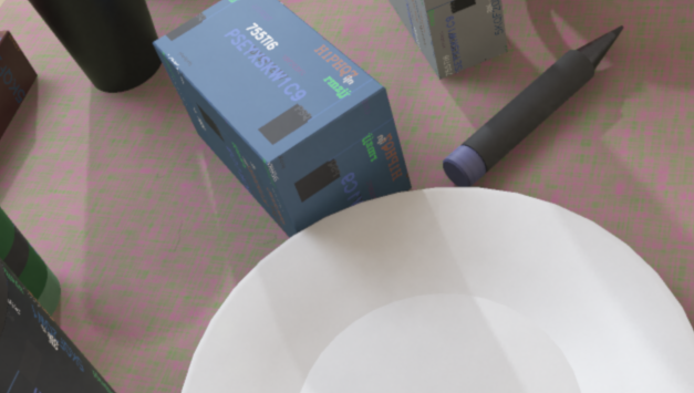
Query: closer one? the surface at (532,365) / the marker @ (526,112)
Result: The surface at (532,365)
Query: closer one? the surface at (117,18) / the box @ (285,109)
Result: The box @ (285,109)
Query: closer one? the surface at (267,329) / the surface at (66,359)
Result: The surface at (66,359)
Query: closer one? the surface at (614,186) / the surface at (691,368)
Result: The surface at (691,368)
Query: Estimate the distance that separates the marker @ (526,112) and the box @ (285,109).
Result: 12.2 centimeters
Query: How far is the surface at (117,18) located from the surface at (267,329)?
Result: 21.9 centimeters
